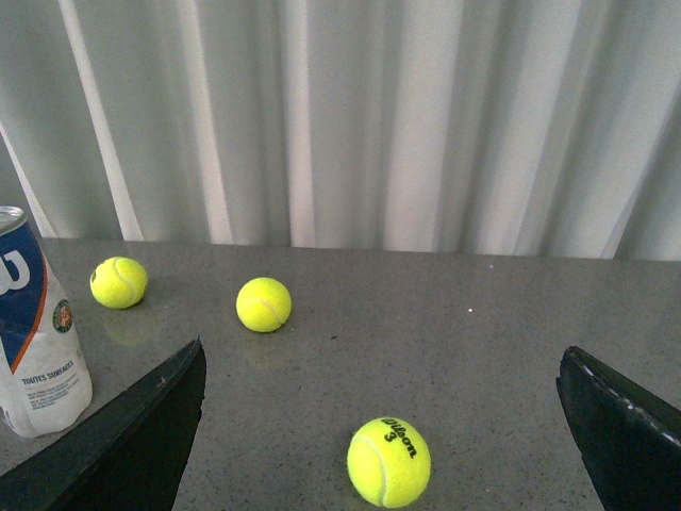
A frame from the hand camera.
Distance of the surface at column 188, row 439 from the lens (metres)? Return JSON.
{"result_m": 0.092}
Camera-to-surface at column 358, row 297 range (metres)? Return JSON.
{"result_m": 0.602}
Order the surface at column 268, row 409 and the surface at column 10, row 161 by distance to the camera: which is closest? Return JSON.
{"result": "surface at column 268, row 409"}
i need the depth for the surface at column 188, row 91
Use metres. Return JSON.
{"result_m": 0.605}
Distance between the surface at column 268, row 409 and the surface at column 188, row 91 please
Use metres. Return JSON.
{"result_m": 0.456}
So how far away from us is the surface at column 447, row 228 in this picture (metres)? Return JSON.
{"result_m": 0.727}
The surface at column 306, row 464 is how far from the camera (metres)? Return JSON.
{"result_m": 0.377}
